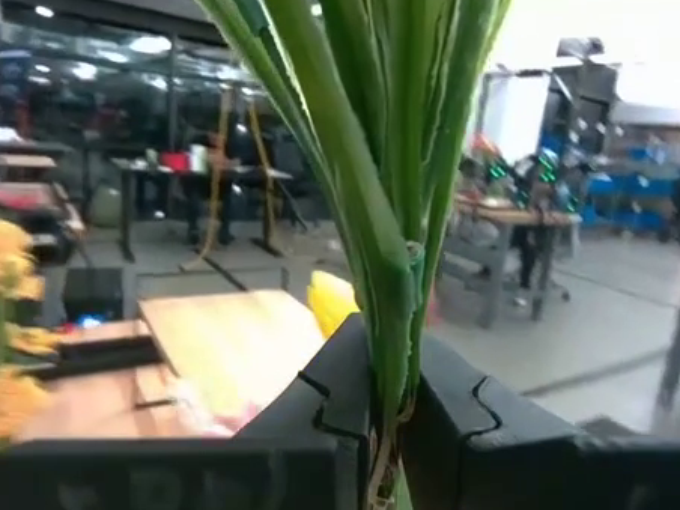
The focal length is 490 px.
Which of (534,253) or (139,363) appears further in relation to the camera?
(534,253)

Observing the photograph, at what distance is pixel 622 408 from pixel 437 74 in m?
2.799

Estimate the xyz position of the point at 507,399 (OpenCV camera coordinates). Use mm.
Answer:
(23, 20, 66)

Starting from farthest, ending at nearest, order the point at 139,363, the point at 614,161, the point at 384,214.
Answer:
the point at 614,161 > the point at 139,363 > the point at 384,214

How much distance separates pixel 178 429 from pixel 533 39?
4.926 metres

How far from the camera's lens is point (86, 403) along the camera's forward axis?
2.065 feet

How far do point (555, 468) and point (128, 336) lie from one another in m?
0.850

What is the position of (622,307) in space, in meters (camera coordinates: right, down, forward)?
(2.282, 0.425, 3.912)

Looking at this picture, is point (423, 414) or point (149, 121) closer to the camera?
point (423, 414)

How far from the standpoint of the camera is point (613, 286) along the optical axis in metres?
4.352

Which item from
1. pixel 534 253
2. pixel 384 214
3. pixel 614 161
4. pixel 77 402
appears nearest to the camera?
pixel 384 214

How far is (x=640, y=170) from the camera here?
4820 millimetres

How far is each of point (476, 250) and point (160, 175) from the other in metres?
2.627

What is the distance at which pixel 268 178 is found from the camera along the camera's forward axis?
454.1cm

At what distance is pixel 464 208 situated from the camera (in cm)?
347.7

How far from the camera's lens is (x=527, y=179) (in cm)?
367.0

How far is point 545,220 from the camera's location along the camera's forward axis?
11.563 ft

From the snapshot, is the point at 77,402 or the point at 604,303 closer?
the point at 77,402

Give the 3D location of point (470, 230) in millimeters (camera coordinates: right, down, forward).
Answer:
(983, -183, 3686)

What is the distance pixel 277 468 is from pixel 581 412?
2656 millimetres

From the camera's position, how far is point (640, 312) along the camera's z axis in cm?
386.1

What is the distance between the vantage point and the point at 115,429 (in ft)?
1.931

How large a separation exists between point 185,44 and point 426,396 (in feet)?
16.485
